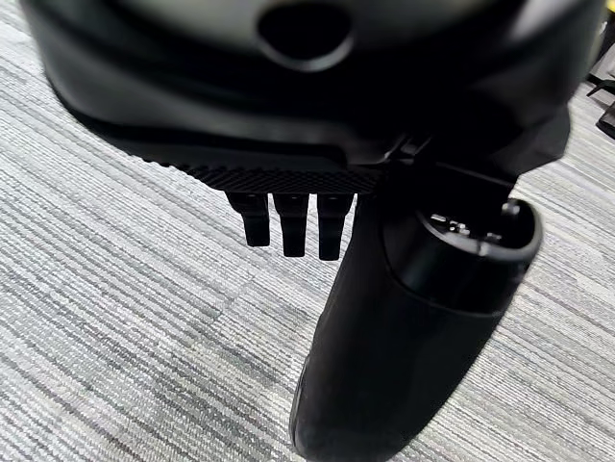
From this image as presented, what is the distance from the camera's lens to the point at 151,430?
0.193 metres

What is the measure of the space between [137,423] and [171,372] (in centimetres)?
3.5

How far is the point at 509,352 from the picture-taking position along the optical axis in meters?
0.304

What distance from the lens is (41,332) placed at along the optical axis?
21.3 cm

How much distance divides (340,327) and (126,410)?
208 millimetres

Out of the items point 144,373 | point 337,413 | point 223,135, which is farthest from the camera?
point 144,373

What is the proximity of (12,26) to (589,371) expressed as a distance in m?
0.955

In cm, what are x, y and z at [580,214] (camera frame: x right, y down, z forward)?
(48.7, -5.1, 55.1)

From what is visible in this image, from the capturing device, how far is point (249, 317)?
0.258 metres

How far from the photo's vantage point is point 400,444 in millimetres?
76

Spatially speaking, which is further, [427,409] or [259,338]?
[259,338]

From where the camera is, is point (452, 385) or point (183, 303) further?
point (183, 303)

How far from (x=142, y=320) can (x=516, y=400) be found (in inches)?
13.31

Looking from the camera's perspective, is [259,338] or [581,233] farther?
[581,233]

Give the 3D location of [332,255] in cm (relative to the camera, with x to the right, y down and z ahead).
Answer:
(0.5, 0.8, 16.1)

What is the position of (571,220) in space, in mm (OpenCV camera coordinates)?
(445, -36, 523)

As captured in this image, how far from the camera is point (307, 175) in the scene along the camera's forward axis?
2.92 inches

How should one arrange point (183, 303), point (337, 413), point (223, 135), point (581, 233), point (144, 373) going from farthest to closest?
1. point (581, 233)
2. point (183, 303)
3. point (144, 373)
4. point (337, 413)
5. point (223, 135)

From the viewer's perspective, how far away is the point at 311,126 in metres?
0.052

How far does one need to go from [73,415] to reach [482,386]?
32.4cm

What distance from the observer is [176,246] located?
0.940 ft

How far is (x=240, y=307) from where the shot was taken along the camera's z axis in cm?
26.2

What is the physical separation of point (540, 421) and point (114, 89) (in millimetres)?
369
